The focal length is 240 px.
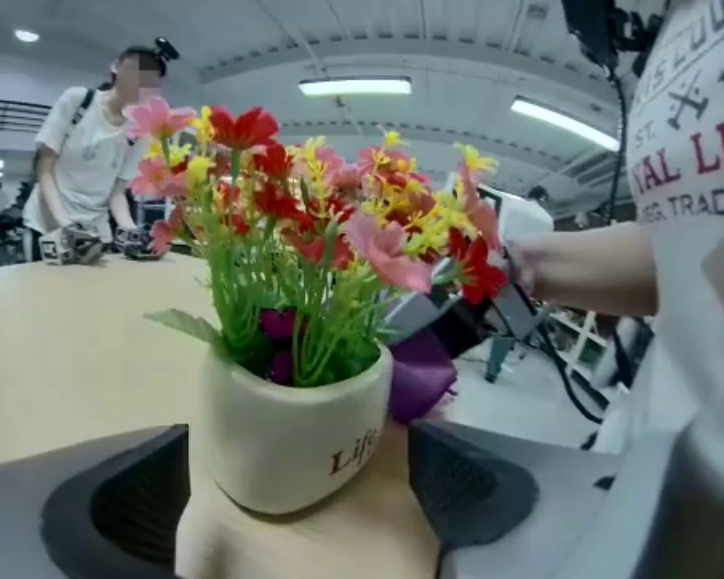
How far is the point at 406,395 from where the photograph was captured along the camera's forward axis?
217mm

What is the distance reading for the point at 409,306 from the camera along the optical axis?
0.226m

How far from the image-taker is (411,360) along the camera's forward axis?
0.747ft

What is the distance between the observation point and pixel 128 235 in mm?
550

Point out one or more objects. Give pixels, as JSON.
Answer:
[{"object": "cream flower pot", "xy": [294, 435]}]

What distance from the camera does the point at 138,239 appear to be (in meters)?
0.560
